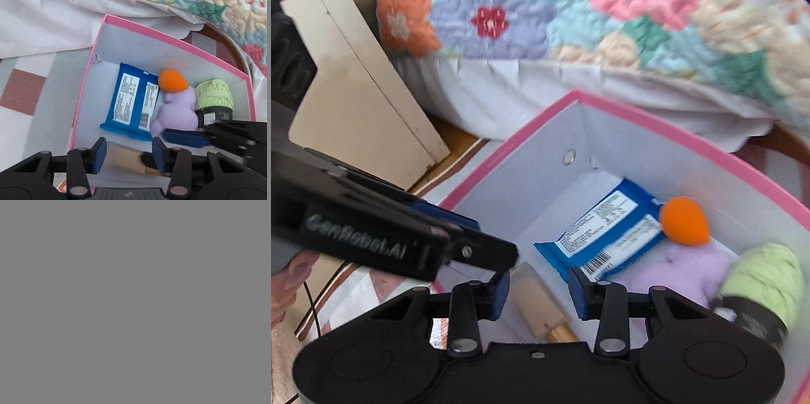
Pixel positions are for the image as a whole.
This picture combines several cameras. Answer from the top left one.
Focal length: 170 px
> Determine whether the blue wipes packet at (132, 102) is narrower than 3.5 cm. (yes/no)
No.
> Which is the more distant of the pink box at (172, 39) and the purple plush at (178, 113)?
purple plush
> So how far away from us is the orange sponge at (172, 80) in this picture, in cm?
27.6
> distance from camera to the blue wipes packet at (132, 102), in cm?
26.8
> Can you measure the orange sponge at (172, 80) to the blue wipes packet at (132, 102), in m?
0.075
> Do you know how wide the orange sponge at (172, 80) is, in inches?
1.9
